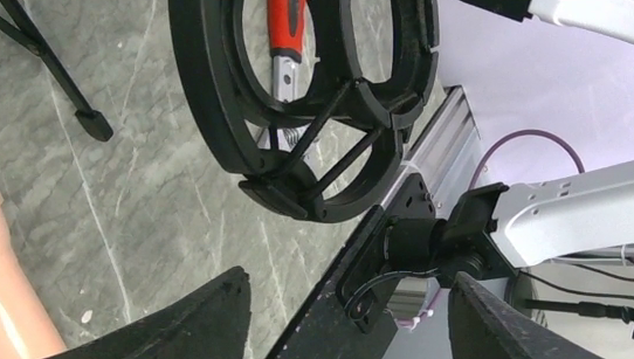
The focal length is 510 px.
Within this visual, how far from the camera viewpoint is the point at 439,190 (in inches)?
25.76

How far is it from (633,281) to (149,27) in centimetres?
73.0

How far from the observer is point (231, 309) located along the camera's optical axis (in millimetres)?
127

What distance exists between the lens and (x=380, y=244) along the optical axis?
0.530m

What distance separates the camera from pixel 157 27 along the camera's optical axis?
0.364 metres

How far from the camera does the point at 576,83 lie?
2.067ft

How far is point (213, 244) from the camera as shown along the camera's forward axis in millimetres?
385

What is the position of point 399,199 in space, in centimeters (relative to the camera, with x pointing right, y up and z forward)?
(9.4, -2.3, 56.5)

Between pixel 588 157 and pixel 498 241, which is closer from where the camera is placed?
pixel 498 241

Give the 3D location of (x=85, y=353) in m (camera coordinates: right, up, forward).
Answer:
(-0.038, -0.029, 0.086)

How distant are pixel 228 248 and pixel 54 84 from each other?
0.522 feet

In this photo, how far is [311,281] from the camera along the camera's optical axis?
1.511ft

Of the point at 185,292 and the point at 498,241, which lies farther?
the point at 498,241

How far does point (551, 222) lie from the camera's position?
0.395m

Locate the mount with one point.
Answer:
[197, 63]

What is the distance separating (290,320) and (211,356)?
35.0 cm

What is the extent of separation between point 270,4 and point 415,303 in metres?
0.341

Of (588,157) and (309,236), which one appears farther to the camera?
(588,157)
